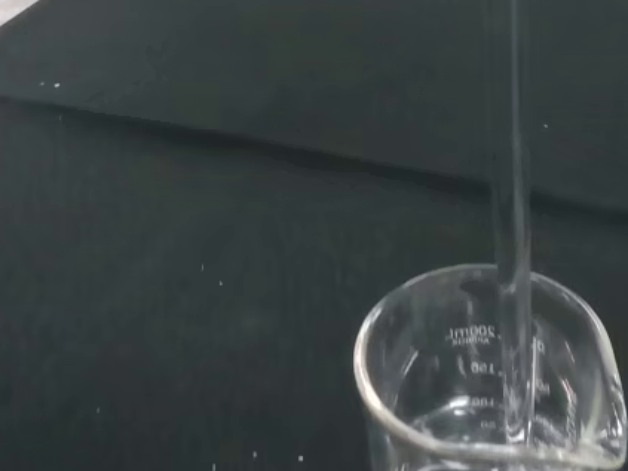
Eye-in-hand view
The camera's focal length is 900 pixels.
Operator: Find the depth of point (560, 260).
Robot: Estimated at 38.9 cm.
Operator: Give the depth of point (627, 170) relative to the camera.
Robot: It's roughly 43.1 cm from the lens.
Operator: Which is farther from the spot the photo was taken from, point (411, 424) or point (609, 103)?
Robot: That would be point (609, 103).
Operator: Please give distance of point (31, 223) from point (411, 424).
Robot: Around 25.1 cm.
